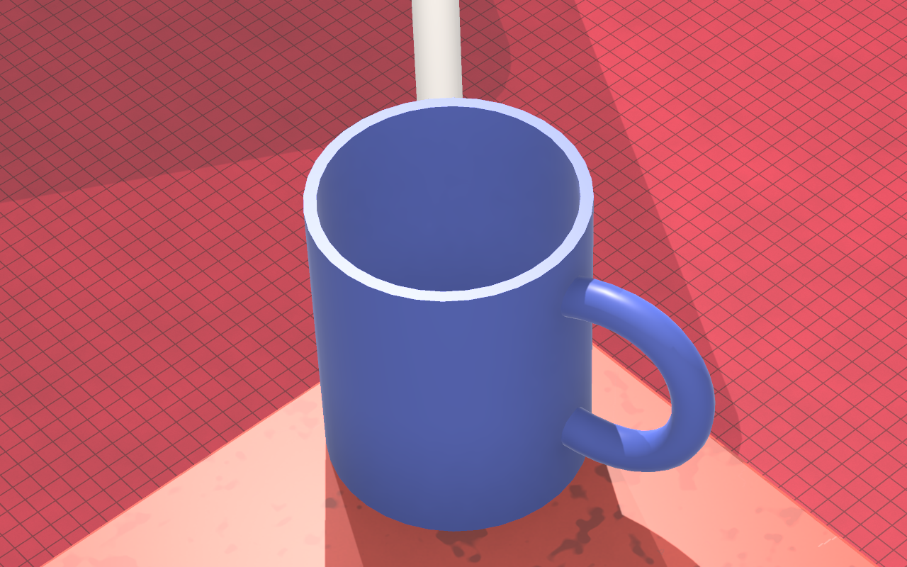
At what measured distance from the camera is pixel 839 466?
1674 millimetres

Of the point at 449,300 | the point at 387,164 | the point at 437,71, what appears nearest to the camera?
the point at 449,300

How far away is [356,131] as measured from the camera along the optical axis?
2.107 feet

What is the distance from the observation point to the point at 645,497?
2.189 feet

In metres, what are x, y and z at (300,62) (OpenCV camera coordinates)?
(-0.109, -0.157, 1.945)

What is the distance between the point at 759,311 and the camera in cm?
176.5

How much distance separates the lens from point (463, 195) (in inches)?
26.31

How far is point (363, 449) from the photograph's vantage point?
0.653 m

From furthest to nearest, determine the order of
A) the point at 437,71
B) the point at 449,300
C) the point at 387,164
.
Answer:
the point at 437,71 → the point at 387,164 → the point at 449,300

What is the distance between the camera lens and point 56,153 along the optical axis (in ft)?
6.191

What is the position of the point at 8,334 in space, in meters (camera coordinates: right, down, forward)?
(-0.287, 0.033, 1.771)

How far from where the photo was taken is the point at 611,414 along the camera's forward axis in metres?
0.686

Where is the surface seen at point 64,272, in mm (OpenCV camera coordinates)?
(-256, -7, 1808)

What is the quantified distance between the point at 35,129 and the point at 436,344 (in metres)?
1.327

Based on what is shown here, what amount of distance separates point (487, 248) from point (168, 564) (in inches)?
4.34

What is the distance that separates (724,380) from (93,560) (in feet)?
3.597

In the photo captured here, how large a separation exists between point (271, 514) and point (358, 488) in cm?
2.2

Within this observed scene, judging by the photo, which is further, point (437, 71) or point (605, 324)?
point (437, 71)

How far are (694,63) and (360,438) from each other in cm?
130.9

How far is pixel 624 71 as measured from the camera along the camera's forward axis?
1.928 metres

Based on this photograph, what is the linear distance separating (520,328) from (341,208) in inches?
2.40

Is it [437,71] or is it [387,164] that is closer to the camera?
[387,164]

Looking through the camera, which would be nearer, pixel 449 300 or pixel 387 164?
pixel 449 300
